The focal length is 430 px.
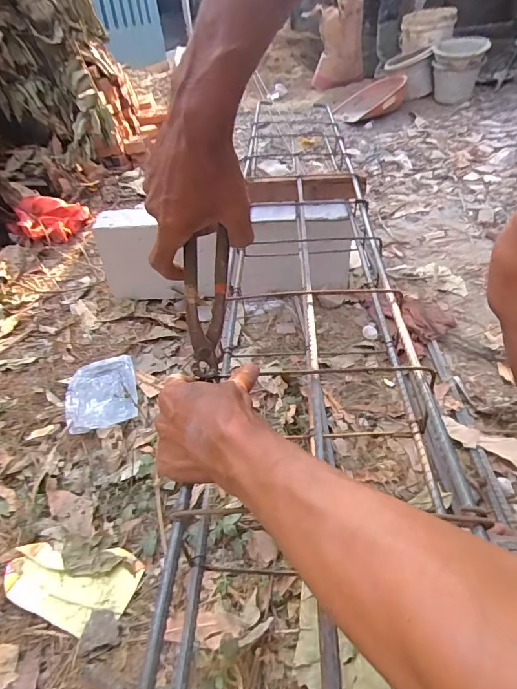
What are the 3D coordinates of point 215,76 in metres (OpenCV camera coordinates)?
(-0.031, -0.190, 0.310)

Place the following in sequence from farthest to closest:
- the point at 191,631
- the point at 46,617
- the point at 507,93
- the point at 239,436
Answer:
the point at 507,93
the point at 46,617
the point at 191,631
the point at 239,436

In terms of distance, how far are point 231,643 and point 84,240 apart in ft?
3.72

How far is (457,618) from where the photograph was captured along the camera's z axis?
14.9 cm

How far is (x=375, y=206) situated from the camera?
146.7 cm

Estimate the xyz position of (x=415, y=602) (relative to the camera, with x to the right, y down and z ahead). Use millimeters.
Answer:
(60, 100, 163)

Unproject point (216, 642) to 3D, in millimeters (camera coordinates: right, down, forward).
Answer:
(-48, 343, 485)

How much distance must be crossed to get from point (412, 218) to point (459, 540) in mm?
1359

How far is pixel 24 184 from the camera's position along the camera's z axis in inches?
50.97

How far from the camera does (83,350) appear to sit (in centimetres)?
93.2

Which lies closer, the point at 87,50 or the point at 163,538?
the point at 163,538

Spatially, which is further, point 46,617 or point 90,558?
point 90,558

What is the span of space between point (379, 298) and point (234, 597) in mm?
674

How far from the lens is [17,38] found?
1.28 meters

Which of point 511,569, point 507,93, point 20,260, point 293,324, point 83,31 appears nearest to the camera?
point 511,569

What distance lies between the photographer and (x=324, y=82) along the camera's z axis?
2.53 metres

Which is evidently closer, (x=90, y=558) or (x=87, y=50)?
(x=90, y=558)

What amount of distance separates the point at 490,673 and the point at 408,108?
250.0 centimetres

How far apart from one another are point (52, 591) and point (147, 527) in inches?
5.45

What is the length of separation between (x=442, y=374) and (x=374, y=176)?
3.751 ft

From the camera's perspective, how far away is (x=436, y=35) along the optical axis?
2.20 meters

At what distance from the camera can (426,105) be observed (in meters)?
2.17

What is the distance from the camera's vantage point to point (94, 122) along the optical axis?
4.564ft
